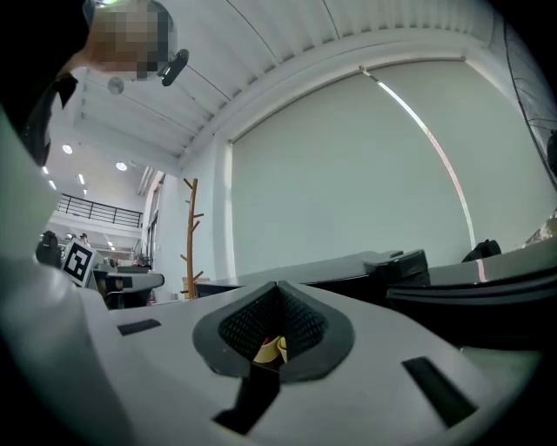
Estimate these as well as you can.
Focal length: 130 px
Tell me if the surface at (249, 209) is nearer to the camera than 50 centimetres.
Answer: no
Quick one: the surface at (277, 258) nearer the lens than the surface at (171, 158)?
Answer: yes
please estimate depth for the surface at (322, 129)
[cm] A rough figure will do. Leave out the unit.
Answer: 89
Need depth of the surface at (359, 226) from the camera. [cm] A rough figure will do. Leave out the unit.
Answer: 69
